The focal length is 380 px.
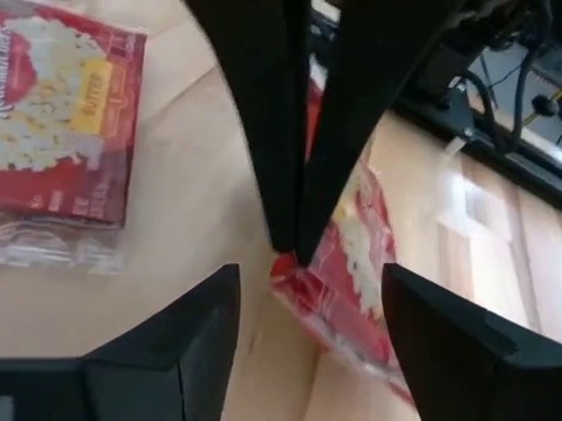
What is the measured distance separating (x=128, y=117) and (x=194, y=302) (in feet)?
0.501

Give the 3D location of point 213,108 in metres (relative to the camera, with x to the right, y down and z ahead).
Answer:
(-0.046, -0.070, 0.259)

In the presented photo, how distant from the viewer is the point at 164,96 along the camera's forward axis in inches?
9.64

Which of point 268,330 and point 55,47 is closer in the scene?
point 268,330

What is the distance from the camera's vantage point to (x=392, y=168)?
12.18 inches

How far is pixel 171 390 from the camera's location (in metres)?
0.054

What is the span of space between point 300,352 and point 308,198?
4.05 inches

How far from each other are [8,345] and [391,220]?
0.731 feet

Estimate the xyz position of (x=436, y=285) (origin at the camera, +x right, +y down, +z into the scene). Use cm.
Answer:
(3.7, 1.8, 8.9)

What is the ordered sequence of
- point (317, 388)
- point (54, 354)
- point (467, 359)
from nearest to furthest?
point (467, 359) < point (54, 354) < point (317, 388)

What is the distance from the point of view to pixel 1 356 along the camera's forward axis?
124 millimetres

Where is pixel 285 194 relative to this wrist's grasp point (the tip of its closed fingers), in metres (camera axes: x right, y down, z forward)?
(-0.009, -0.023, -0.015)

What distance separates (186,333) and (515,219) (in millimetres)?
368

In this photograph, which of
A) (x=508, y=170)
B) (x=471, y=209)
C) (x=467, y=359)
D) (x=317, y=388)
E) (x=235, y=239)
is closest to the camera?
(x=467, y=359)

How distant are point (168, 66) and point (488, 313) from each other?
0.261 metres

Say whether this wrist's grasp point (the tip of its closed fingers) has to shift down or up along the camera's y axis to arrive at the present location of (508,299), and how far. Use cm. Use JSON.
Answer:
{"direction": "down", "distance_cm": 4.4}

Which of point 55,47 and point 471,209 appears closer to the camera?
point 55,47

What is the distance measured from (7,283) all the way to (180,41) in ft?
0.742

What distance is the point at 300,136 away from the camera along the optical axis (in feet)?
0.284

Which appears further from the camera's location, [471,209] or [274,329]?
[471,209]

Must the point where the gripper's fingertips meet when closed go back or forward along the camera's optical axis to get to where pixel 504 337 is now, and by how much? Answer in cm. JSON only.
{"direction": "back", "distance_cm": 4.6}

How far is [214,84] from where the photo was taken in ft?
0.911

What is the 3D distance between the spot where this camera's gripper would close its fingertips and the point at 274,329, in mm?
74

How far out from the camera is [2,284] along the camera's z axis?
13.7cm

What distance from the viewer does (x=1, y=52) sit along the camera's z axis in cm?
18.7

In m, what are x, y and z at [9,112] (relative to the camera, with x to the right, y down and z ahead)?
(-0.122, -0.044, 0.168)

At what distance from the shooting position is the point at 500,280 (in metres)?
0.275
